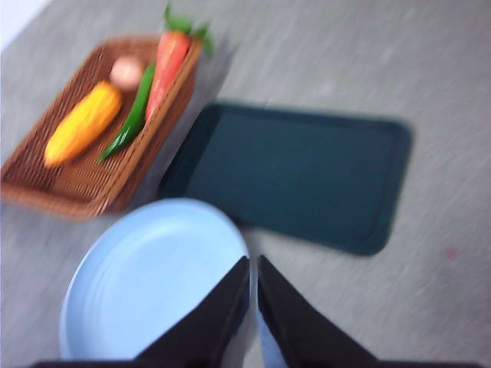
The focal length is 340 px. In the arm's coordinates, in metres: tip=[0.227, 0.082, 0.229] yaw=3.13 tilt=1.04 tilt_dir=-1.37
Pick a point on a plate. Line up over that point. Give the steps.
Plate: at (146, 284)
Going straight down, the gripper lands at: (333, 363)
Gap right in the picture ≈ -0.182 m
Gap up in the picture ≈ 0.080 m
Picture right, in the arm's axes = (cos(yaw), sin(yaw)) = (cos(3.13), sin(3.13)) = (-1.000, 0.012)
Picture up, in the arm's axes = (-sin(yaw), cos(yaw)) = (-0.012, -1.000)
Move = gap right × picture right + gap up × picture up = -0.182 × (-1.000, 0.012) + 0.080 × (-0.012, -1.000) = (0.181, -0.082) m
New position = tip + move = (0.227, 0.082) + (0.181, -0.082) = (0.408, 0.000) m
Distance to move = √(0.181² + (-0.082)²) = 0.199 m
Lined up before moving (within 0.02 m)? 0.199 ≥ 0.02, so no
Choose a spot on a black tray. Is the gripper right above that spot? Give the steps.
Black tray: at (307, 173)
Going straight down, the gripper lands at: (333, 363)
Gap right in the picture ≈ -0.002 m
Gap up in the picture ≈ 0.183 m
Picture right, in the arm's axes = (cos(yaw), sin(yaw)) = (cos(3.13), sin(3.13)) = (-1.000, 0.012)
Picture up, in the arm's axes = (-sin(yaw), cos(yaw)) = (-0.012, -1.000)
Move = gap right × picture right + gap up × picture up = -0.002 × (-1.000, 0.012) + 0.183 × (-0.012, -1.000) = (0.000, -0.183) m
New position = tip + move = (0.227, 0.082) + (0.000, -0.183) = (0.227, -0.101) m
Distance to move = √(0.000² + (-0.183)²) = 0.183 m
Lined up (within 0.02 m)? 0.183 ≥ 0.02, so no
